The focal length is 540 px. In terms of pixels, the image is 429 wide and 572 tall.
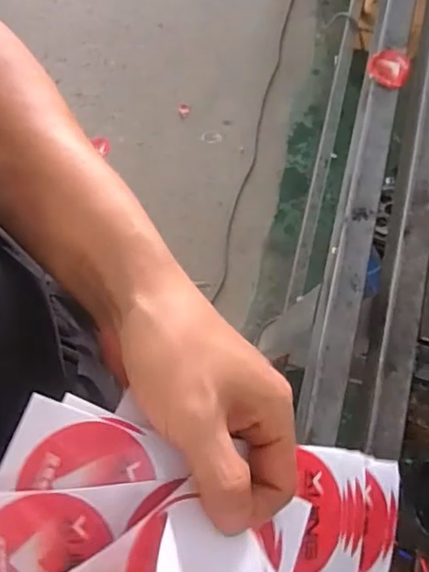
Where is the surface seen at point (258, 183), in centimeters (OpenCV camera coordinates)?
(12.2, -29.4, 150.0)

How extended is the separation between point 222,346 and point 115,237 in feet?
0.263

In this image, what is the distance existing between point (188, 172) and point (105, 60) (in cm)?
50.8

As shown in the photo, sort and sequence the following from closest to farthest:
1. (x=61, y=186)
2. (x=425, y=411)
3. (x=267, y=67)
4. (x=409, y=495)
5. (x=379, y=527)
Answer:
(x=61, y=186) → (x=379, y=527) → (x=409, y=495) → (x=425, y=411) → (x=267, y=67)

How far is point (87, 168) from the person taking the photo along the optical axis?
11.55 inches

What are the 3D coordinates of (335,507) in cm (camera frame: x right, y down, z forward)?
(6.6, 12.1, 31.7)

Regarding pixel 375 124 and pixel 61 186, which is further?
pixel 375 124

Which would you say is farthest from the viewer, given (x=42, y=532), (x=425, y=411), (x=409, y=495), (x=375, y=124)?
(x=375, y=124)

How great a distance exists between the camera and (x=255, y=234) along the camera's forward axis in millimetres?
1431

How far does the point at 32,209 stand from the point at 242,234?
3.753 ft

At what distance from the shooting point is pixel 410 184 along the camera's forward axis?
654mm

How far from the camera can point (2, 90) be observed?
29.6 centimetres

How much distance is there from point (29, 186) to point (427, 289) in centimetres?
47.8

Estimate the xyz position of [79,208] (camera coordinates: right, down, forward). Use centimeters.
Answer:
(-7.5, -4.4, 29.0)

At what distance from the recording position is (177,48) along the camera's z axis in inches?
65.92

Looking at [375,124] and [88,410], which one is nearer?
[88,410]

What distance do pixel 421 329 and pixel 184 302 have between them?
420 millimetres

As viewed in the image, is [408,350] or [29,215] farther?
[408,350]

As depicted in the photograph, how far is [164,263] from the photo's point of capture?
281mm

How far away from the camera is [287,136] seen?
1.556m

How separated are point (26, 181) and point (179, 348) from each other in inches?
5.27

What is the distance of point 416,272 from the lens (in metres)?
0.634

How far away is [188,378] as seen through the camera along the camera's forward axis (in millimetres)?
256
